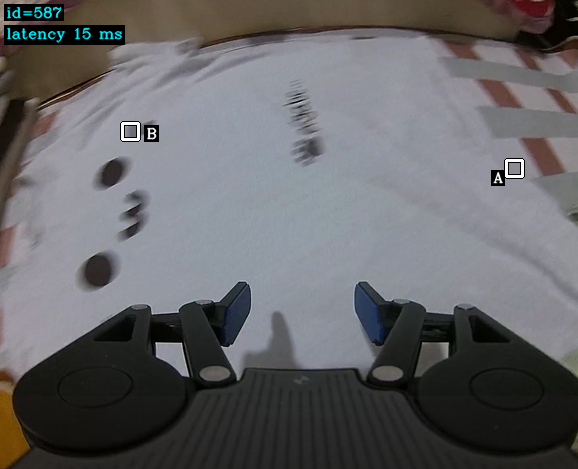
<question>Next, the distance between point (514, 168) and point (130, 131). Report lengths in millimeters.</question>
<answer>492</answer>
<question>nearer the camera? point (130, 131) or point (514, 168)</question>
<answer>point (514, 168)</answer>
